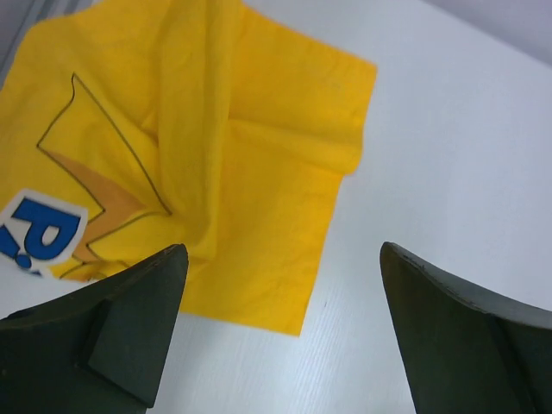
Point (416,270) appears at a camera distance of 4 inches.
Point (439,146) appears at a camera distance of 17 inches.
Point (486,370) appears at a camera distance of 3 inches.
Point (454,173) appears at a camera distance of 17 inches.
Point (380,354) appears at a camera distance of 16 inches.
